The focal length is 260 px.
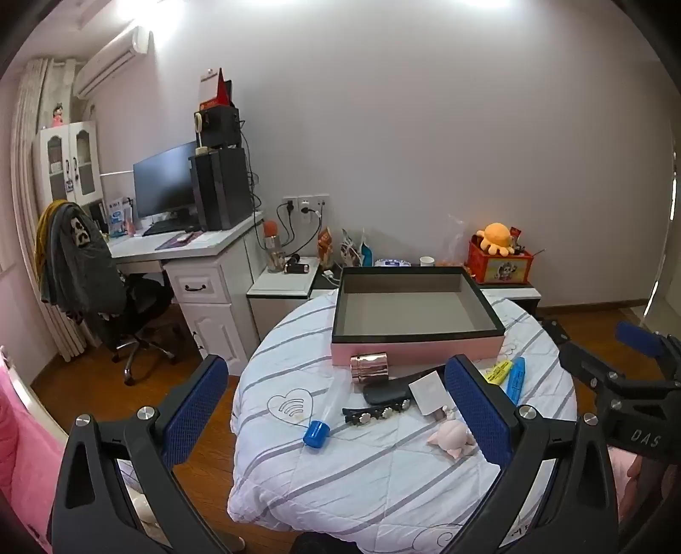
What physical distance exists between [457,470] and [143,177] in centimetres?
182.0

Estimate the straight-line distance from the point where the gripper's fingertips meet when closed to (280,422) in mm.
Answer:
240

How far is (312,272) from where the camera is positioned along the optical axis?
1312 millimetres

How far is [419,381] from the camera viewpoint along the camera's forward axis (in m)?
0.314

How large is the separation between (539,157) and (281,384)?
1.645m

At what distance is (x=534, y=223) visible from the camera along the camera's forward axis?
1.195 meters

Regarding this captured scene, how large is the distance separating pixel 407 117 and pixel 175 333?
1.951 metres

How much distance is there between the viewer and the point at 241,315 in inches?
44.77

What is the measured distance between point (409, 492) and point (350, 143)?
4.369ft

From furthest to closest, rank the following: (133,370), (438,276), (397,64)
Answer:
(133,370)
(397,64)
(438,276)

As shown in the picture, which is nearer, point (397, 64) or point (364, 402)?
point (364, 402)

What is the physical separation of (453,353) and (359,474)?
0.233m

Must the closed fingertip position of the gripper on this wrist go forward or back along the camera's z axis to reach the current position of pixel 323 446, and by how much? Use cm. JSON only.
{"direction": "forward", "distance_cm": 14.1}

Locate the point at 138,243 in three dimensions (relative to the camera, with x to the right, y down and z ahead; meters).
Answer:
(-1.068, -0.201, 1.128)

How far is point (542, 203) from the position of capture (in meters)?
1.133

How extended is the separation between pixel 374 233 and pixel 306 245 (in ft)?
1.243

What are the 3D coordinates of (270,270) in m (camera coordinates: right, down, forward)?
(-0.340, -0.056, 1.366)

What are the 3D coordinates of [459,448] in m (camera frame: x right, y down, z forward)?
(0.144, 0.194, 0.233)

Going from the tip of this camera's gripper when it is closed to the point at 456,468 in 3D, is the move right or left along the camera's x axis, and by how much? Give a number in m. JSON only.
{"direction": "right", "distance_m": 0.141}

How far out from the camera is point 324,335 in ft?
1.522

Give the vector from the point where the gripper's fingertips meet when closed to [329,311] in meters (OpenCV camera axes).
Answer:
(-0.010, 0.027, 0.401)

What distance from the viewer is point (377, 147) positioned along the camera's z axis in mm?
1169

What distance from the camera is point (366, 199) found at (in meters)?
1.296

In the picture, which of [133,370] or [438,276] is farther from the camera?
[133,370]

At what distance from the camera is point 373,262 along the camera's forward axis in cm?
141.3

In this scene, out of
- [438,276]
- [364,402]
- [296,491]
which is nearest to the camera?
[296,491]
